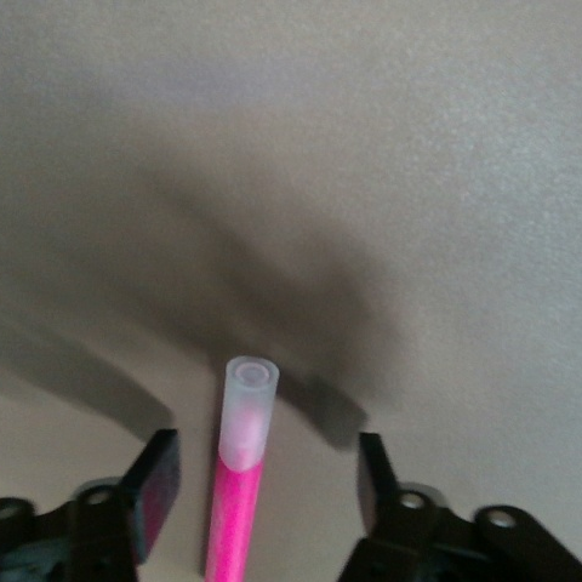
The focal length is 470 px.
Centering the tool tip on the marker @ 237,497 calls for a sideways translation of 0.010 m to the left.
